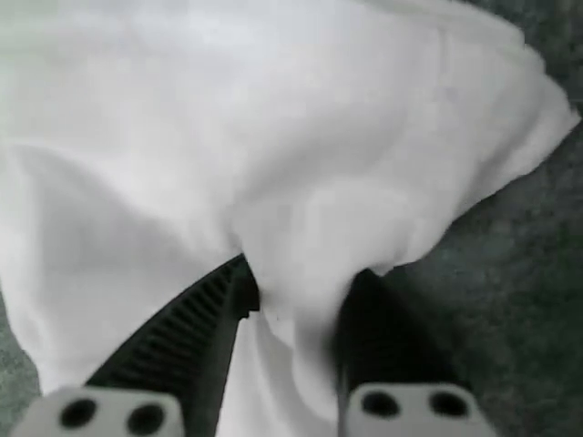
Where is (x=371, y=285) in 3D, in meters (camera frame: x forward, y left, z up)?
(0.112, -0.023, -0.020)

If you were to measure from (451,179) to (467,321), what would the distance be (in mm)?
44

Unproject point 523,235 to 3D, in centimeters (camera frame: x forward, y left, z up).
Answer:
(11.0, -6.3, -0.6)

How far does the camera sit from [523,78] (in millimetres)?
97

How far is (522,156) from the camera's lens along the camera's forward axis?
100 mm

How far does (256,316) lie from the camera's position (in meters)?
0.13

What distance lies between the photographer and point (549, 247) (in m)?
0.11

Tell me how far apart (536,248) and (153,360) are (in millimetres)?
100

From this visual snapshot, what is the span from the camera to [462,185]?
104 mm

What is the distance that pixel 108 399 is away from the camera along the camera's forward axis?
0.239ft

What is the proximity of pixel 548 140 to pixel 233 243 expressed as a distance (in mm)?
89

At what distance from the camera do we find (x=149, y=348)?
90 millimetres

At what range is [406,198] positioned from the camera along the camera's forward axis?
109 millimetres

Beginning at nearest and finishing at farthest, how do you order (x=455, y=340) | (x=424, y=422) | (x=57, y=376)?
(x=424, y=422)
(x=455, y=340)
(x=57, y=376)

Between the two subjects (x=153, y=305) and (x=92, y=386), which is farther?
(x=153, y=305)

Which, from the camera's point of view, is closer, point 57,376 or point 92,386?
point 92,386

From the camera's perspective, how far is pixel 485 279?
116 mm

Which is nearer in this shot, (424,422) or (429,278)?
(424,422)

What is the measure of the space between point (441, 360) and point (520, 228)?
0.152 feet

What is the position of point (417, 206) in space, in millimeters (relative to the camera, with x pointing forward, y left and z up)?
(108, -34, 2)

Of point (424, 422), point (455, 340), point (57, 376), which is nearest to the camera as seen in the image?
point (424, 422)

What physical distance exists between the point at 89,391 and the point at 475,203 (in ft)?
0.32
